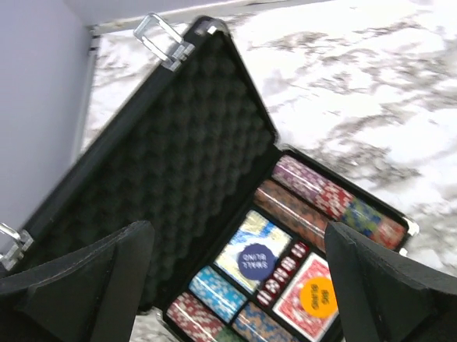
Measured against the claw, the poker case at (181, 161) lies left.
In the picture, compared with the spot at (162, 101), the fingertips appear lower.
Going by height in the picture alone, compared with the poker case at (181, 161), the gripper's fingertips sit lower.
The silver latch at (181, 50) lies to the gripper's left.
